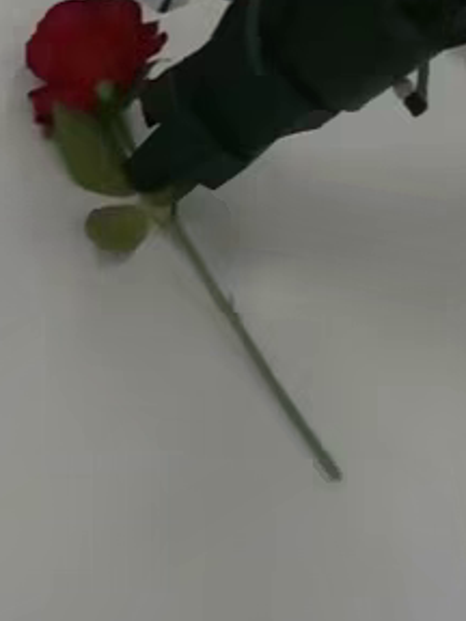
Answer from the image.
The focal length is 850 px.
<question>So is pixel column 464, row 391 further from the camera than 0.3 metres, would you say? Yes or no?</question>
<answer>Yes</answer>
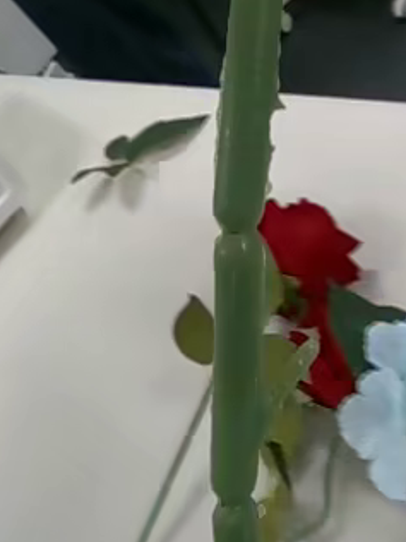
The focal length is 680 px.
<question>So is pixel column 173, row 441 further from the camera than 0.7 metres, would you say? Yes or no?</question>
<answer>No</answer>
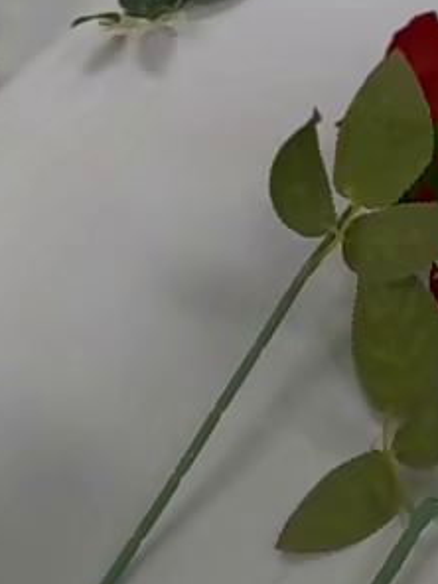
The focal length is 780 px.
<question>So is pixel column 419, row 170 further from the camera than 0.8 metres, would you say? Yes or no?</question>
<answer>No</answer>
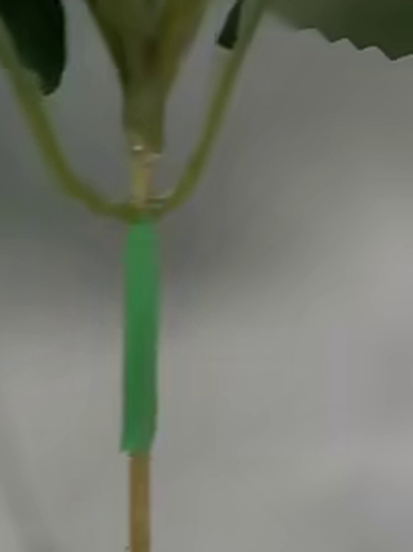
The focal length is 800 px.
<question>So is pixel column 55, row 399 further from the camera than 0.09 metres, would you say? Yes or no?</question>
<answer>Yes</answer>
